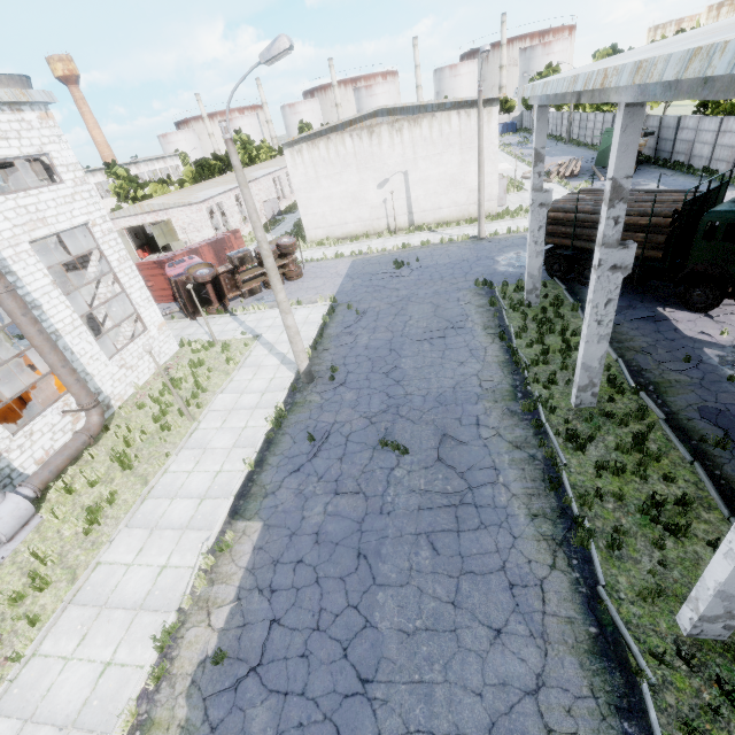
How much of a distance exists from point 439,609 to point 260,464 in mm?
6678

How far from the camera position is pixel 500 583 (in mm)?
7562

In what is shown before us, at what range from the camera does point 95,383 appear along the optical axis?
15133 millimetres

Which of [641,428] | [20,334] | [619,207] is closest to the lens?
[619,207]

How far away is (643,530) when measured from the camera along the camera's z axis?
7922mm

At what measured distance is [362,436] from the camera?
465 inches

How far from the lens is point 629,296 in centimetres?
1594

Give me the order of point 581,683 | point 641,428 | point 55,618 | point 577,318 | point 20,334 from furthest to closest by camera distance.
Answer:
point 20,334
point 577,318
point 641,428
point 55,618
point 581,683

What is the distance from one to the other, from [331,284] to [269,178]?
33450mm

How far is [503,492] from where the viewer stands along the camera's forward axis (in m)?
9.28

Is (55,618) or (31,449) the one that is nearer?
(55,618)

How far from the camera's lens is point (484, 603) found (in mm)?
7324

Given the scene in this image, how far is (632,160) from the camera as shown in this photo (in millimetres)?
7508

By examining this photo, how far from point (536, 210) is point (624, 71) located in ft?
30.6

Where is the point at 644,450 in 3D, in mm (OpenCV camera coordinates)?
(6999, 2101, 9273)

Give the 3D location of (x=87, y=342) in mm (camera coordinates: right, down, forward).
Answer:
(-11355, -1003, 14922)

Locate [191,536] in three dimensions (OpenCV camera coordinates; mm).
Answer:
(-4733, 4548, 9867)

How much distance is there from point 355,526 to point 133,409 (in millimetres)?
11844

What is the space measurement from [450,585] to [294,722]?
3659 mm

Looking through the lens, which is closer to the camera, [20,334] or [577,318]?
[577,318]

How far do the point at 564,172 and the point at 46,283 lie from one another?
139 ft

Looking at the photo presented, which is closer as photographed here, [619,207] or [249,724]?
[249,724]

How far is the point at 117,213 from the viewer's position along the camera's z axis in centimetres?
3516
